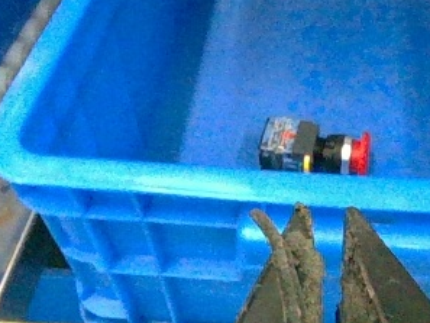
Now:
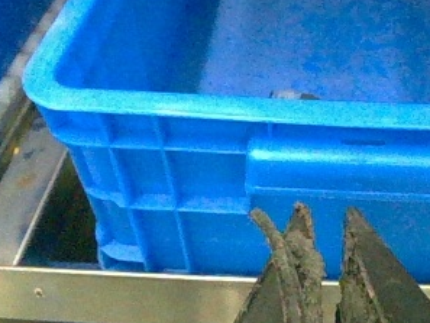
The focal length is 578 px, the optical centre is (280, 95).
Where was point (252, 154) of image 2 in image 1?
[243, 232]
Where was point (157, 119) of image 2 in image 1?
[134, 194]
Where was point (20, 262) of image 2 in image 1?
out of view
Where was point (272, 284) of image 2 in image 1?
on the gripper
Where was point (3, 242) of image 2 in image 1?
out of view
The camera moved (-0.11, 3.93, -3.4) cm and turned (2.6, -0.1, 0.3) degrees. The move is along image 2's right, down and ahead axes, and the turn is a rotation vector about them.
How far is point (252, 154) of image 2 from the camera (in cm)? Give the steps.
In image 1: (243, 232)
Lens distortion: small
Corrected for the turn = (243, 232) rotated by (-2.6, 0.1, -0.3) degrees = (244, 260)
Shift in y = 260 - 154 = 106 px
Pixels from centre = 260 - 95 = 165 px
Depth = (focal length · move down - pixels from centre · move ahead) / shift = (578 · 3.93 - 165 · (-3.4)) / 106 = (2271.54 - (-561)) / 106 = 2832.54 / 106 = 26.7 cm
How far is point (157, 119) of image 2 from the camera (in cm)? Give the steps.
In image 1: (134, 194)
Lens distortion: small
Corrected for the turn = (134, 194) rotated by (-2.6, 0.1, -0.3) degrees = (134, 222)
Shift in y = 222 - 119 = 103 px
Pixels from centre = 222 - 95 = 127 px
Depth = (focal length · move down - pixels from centre · move ahead) / shift = (578 · 3.93 - 127 · (-3.4)) / 103 = (2271.54 - (-431.8)) / 103 = 2703.34 / 103 = 26.2 cm
